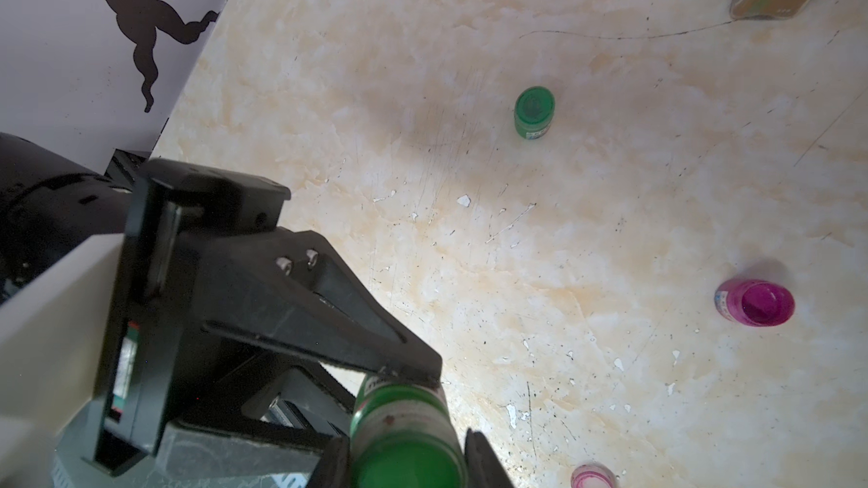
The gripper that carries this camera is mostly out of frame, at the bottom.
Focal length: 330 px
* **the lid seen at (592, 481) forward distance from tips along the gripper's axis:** 12.0 centimeters
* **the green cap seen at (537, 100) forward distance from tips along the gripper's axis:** 25.8 centimeters
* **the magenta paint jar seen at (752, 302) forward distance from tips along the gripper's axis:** 14.8 centimeters
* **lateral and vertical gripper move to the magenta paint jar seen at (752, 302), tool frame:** 25.9 centimeters right; 4.5 centimeters down
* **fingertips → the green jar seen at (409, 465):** 1.2 centimeters
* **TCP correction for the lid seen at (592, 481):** 16.7 centimeters right; 20.2 centimeters down
